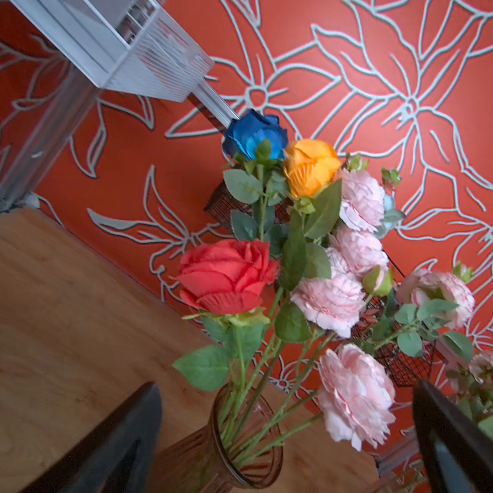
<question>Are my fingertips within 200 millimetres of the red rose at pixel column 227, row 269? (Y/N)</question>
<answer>Y</answer>
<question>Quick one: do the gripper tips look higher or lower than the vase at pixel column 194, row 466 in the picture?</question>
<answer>The gripper tips are higher in the picture.</answer>
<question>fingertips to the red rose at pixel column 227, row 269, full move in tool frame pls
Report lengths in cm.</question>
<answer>The gripper should go 4.0 centimetres left, 2.2 centimetres down and 11.0 centimetres forward.</answer>
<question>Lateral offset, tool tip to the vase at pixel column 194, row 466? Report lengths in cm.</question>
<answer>9.0 centimetres left.</answer>
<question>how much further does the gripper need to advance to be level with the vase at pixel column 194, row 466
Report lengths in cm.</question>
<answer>Around 9.3 centimetres to go.</answer>
